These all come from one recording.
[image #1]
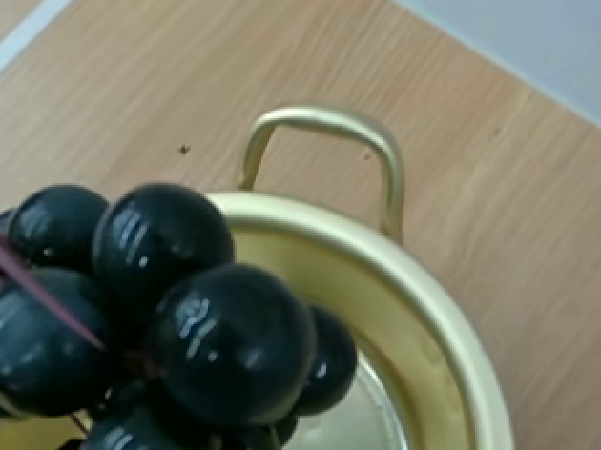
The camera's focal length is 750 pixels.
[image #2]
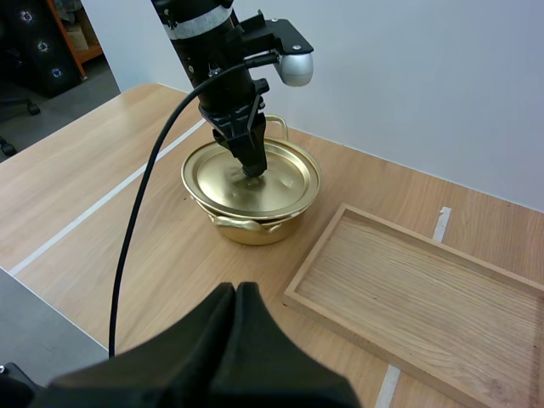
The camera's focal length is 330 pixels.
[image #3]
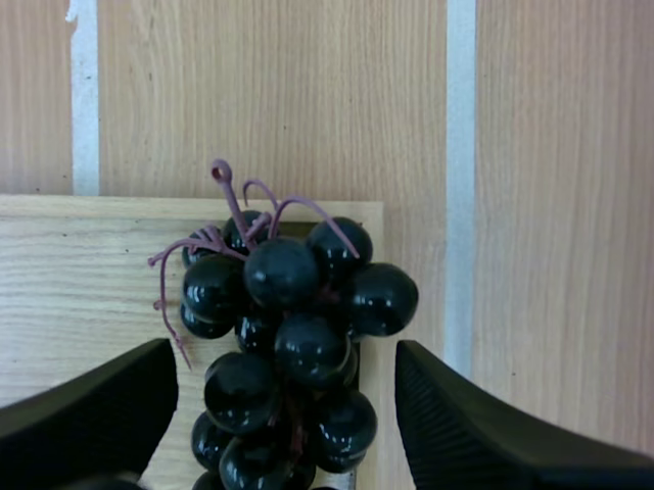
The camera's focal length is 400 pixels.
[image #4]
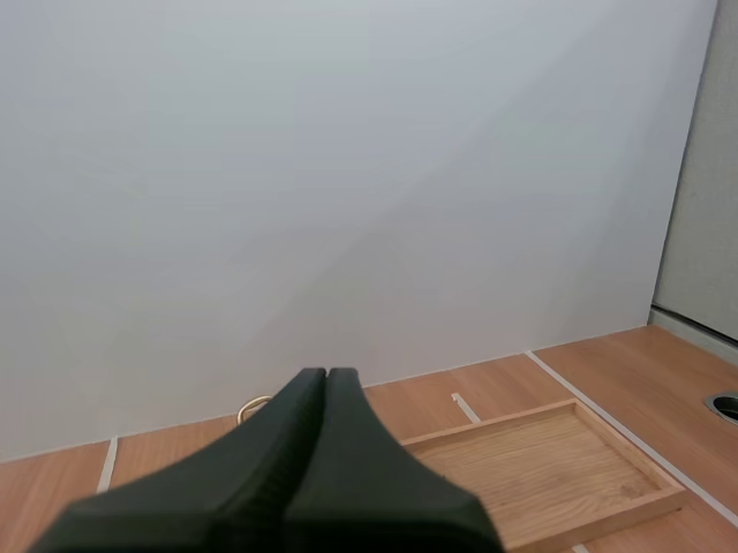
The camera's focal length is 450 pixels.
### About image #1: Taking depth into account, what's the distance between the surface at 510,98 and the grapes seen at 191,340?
approximately 26 centimeters

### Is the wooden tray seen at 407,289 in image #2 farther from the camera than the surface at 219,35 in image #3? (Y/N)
Y

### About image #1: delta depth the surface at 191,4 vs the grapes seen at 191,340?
approximately 26 centimeters

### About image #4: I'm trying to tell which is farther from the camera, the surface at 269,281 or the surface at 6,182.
the surface at 269,281

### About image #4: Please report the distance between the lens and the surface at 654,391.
approximately 63 centimeters

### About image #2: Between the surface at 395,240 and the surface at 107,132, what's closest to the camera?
the surface at 395,240

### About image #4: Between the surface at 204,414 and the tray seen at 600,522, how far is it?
approximately 48 centimeters

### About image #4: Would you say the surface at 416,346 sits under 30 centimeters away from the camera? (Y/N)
N

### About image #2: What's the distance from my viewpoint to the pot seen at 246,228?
approximately 35 centimeters

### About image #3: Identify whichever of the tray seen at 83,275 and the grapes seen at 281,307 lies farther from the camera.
the tray

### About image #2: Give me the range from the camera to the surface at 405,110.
approximately 47 centimeters

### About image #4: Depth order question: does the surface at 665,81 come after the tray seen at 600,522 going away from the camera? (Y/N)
Y

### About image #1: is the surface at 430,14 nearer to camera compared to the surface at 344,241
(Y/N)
N

